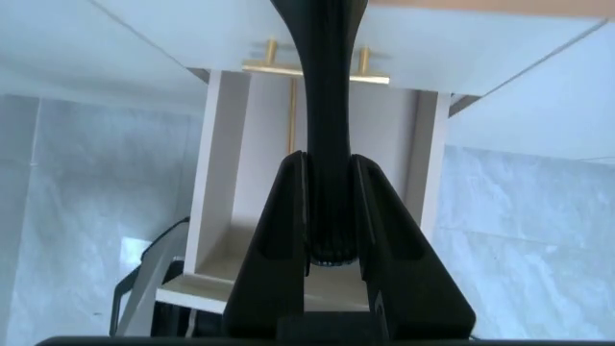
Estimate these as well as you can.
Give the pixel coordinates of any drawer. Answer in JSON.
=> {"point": [216, 192]}
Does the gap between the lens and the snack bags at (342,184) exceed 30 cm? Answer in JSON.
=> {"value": null}
